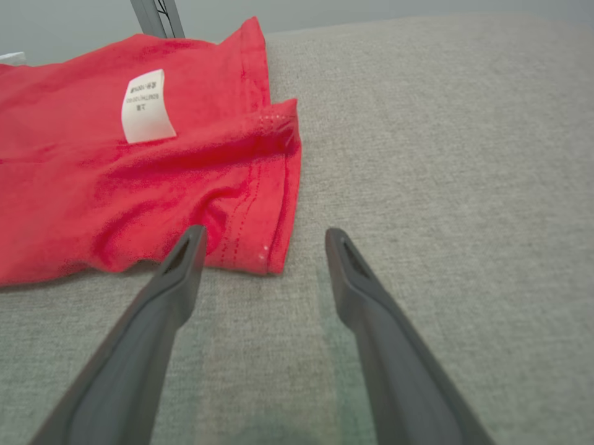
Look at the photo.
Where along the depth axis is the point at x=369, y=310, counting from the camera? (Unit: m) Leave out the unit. 0.078
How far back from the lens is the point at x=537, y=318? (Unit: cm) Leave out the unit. 11.3
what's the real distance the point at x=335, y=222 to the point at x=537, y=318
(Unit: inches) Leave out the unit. 3.2
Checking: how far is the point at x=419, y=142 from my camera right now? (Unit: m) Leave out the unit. 0.168
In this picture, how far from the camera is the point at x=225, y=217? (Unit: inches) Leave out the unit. 4.9
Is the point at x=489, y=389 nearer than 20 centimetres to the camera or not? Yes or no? Yes.
